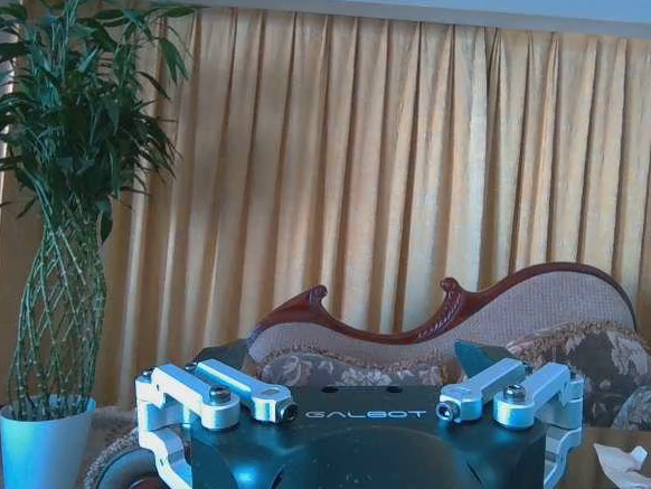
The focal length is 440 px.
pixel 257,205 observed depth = 245.7 centimeters
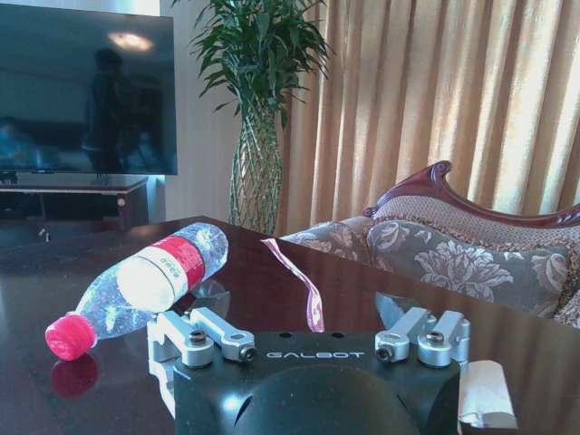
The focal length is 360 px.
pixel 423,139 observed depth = 211.2 centimeters
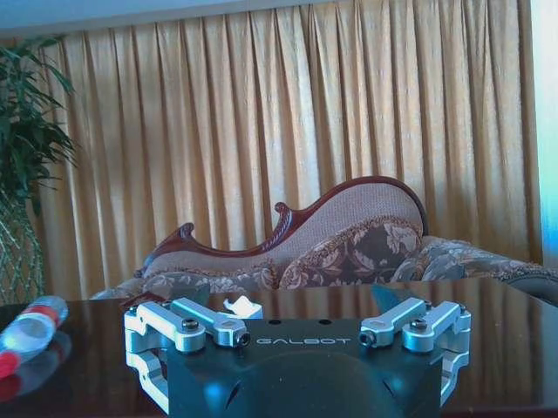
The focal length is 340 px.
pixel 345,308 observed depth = 64.0 centimeters
